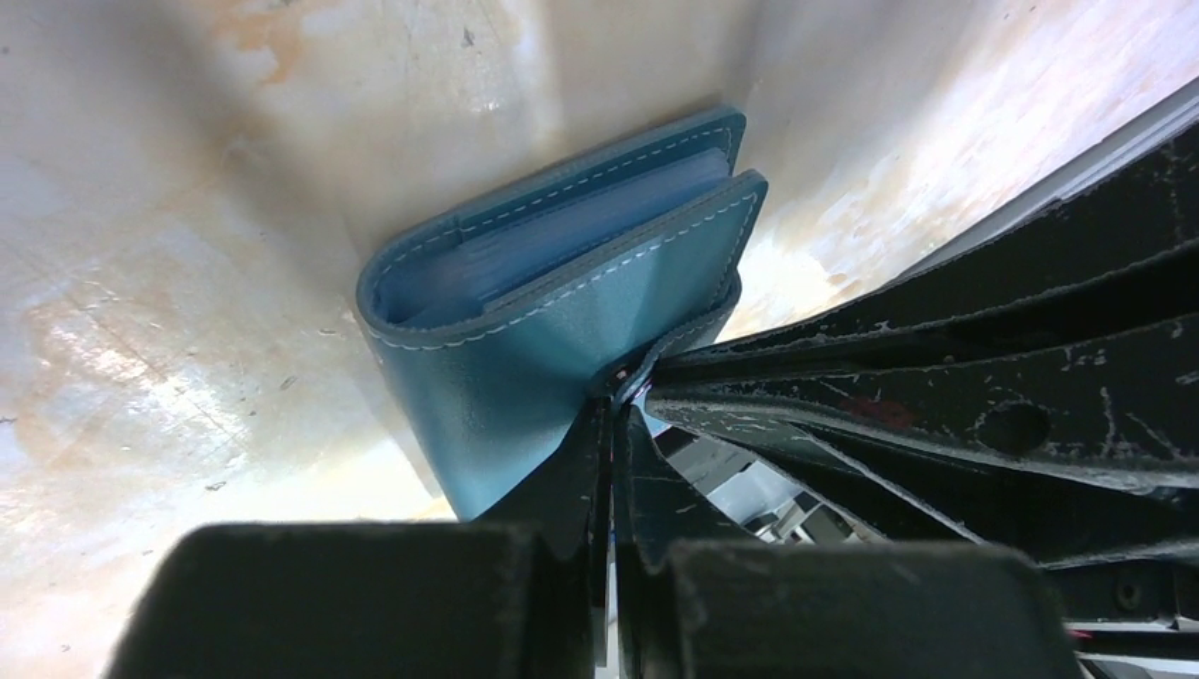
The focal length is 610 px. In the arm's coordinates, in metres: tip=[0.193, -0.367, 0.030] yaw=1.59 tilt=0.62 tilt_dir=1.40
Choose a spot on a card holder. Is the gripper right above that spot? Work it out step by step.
Card holder: at (563, 279)
Going straight down, the gripper lands at: (565, 362)
Gap right in the picture ~ -0.010 m
Gap up in the picture ~ 0.060 m
Picture right, in the arm's axes = (cos(yaw), sin(yaw)) = (cos(1.59), sin(1.59)) = (-0.019, 1.000)
Picture up, in the arm's axes = (-sin(yaw), cos(yaw)) = (-1.000, -0.019)
Move = gap right * picture right + gap up * picture up = -0.010 * (-0.019, 1.000) + 0.060 * (-1.000, -0.019) = (-0.060, -0.011) m
Goal = tip + move = (0.193, -0.367) + (-0.060, -0.011) = (0.133, -0.378) m
Length of the move = sqrt((-0.060)**2 + (-0.011)**2) = 0.061 m
Lined up (within 0.02 m)? 0.061 >= 0.02, so no
